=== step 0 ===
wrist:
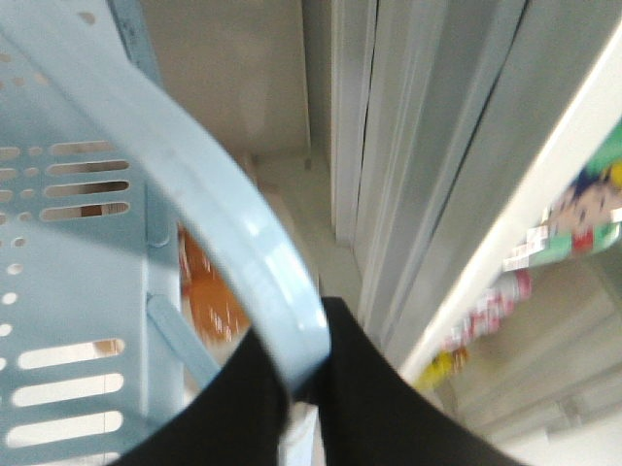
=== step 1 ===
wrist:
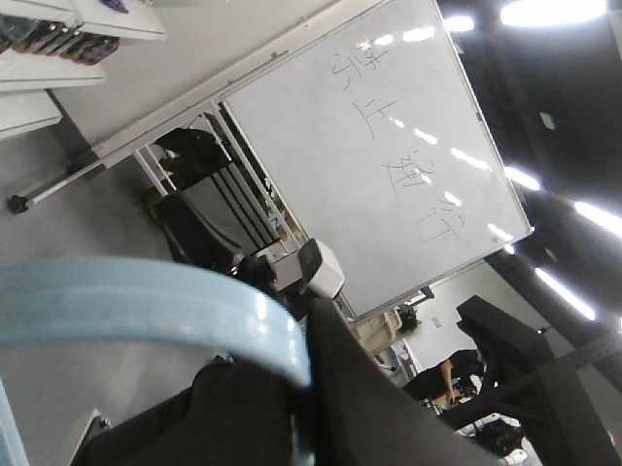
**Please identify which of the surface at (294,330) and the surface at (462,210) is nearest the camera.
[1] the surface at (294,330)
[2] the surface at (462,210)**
1

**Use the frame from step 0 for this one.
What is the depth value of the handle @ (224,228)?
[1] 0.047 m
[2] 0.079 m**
2

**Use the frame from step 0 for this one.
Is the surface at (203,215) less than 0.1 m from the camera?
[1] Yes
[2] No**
1

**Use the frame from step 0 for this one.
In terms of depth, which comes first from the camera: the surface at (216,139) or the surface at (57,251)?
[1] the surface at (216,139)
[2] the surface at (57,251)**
2

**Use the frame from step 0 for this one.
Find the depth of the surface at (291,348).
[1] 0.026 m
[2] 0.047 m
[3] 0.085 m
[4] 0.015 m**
3

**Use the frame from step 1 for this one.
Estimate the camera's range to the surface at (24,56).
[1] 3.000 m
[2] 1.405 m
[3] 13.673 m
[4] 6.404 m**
2

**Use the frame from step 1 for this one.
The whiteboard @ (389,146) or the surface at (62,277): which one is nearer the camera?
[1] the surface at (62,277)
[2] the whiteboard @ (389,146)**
1

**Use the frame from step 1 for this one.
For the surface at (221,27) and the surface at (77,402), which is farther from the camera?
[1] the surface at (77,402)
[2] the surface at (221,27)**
2

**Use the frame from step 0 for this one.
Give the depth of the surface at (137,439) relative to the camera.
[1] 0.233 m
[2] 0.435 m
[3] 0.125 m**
1

